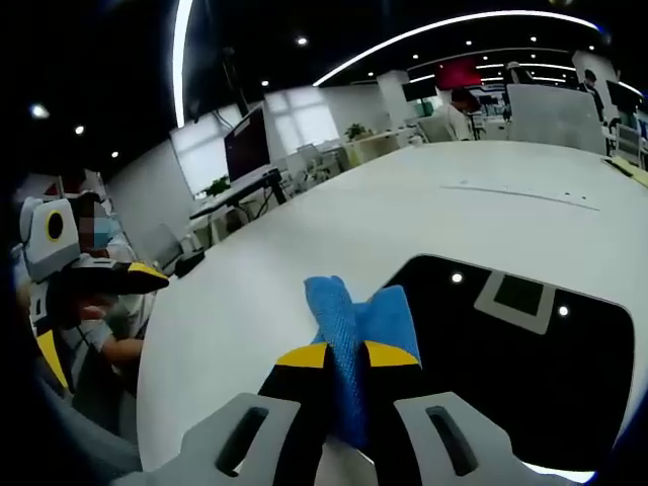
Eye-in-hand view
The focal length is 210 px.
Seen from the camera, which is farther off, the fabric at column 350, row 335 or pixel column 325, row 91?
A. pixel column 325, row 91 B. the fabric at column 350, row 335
A.
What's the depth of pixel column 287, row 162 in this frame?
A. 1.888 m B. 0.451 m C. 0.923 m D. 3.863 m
D.
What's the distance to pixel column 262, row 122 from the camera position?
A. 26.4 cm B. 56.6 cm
B.
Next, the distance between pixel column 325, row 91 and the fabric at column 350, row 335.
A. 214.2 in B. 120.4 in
A.
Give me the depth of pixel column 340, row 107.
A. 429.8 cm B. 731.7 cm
A.
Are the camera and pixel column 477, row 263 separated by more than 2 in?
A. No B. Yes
B.
